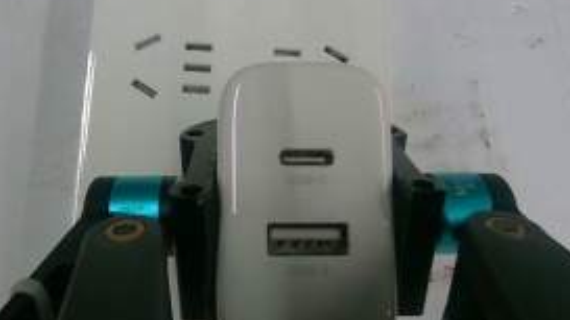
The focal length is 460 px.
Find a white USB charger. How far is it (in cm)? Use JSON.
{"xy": [305, 216], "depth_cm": 8.6}
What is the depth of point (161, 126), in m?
0.123
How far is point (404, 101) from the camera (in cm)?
16.1
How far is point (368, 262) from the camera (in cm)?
8.5
